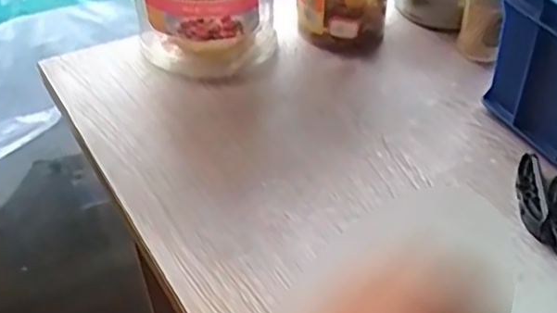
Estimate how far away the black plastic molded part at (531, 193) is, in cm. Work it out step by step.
Endpoints: (527, 152), (538, 241)
True size ≈ 6.6 cm
Size in pixels = sqrt((538 - 527)^2 + (241 - 152)^2) = 90 px
Focal length ≈ 660 px
Distance from the camera = focal length * true size / size in pixels = 660 * 6.6 / 90 = 48.4 cm
